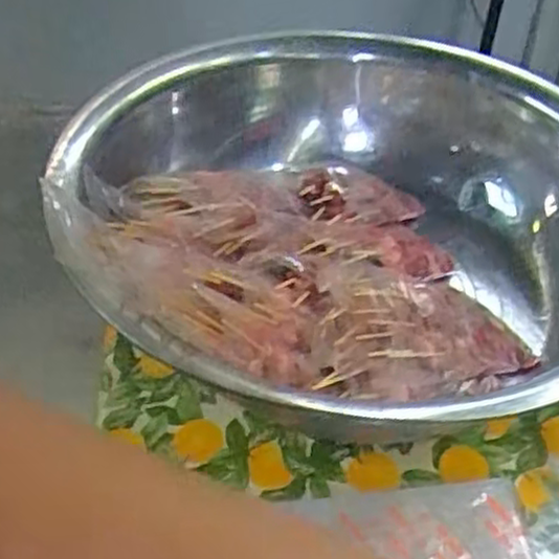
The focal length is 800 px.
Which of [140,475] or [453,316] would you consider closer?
[140,475]

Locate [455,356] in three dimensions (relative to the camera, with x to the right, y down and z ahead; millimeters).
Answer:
(165, 72, 740)

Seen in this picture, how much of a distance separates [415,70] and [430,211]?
17.1cm

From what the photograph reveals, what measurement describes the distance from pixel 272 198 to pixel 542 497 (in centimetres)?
42.5

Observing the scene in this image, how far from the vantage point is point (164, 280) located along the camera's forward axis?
0.745 m

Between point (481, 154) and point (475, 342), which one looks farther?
point (481, 154)

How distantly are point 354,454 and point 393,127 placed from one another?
16.62 inches

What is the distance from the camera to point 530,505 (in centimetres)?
69.8

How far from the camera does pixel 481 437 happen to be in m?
0.739

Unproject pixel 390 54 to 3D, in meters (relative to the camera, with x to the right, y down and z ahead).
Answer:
(0.139, -0.275, 1.002)

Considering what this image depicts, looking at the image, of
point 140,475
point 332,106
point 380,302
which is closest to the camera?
point 140,475

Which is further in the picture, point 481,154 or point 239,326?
point 481,154

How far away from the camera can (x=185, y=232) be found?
31.84 inches

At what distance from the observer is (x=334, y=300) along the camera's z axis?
0.750 m

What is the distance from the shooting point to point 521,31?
2.410 metres

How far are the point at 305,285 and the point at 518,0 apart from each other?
1.816m

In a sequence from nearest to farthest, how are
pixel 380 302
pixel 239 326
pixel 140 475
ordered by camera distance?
pixel 140 475 → pixel 239 326 → pixel 380 302

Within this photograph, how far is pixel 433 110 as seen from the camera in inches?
37.19

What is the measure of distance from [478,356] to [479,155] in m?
0.291

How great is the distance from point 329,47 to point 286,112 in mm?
134

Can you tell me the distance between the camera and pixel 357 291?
758 millimetres

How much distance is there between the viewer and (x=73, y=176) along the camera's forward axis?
77.4 cm

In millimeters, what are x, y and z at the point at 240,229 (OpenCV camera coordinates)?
(-38, -49, 822)
